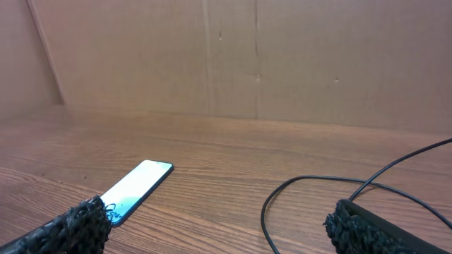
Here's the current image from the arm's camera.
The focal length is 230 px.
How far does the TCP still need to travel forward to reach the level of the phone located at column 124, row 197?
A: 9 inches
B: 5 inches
A: 9 inches
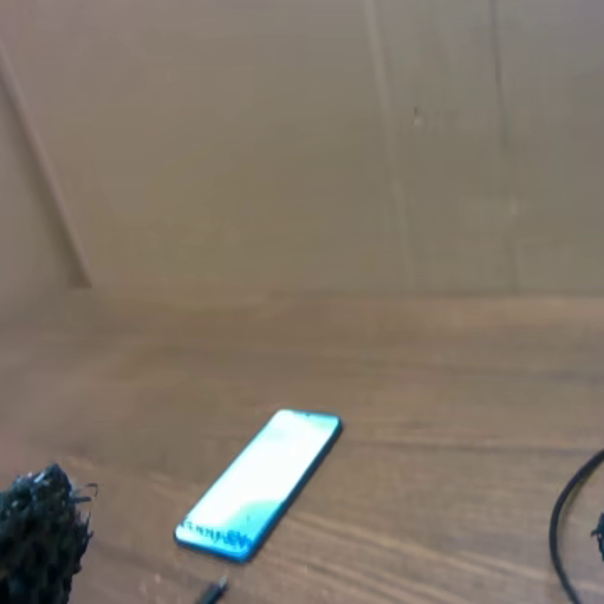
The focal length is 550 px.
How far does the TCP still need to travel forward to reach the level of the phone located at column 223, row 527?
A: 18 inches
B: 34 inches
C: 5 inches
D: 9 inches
D: 9 inches
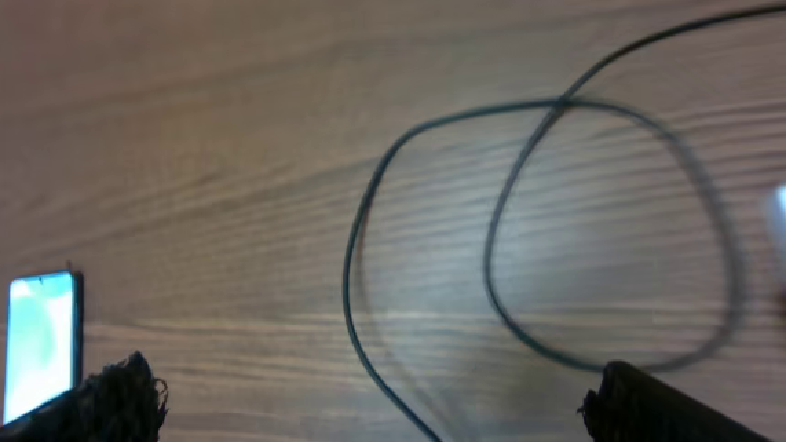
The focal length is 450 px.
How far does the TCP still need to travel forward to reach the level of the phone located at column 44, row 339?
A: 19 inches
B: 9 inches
B: 9 inches
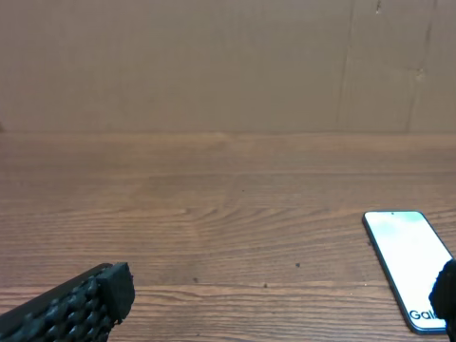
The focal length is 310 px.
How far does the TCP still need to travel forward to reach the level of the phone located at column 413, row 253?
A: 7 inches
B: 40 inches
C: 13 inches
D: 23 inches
A: 7 inches
